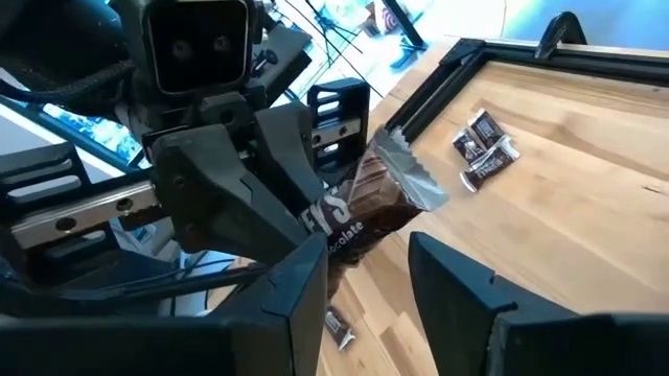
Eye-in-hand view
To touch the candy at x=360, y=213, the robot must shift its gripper 0.5cm left, 1.1cm up and 0.1cm forward.
